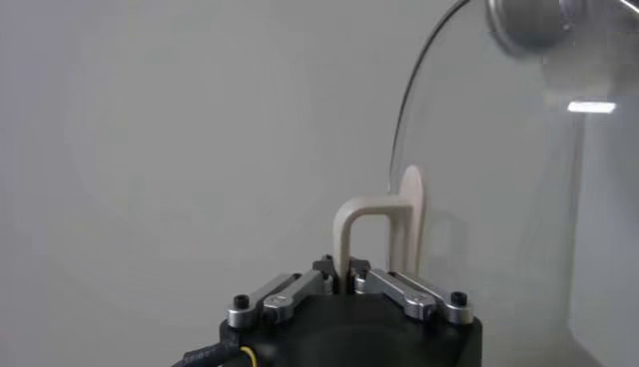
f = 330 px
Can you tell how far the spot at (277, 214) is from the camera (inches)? 24.3
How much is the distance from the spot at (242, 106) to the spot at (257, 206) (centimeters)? 18.5
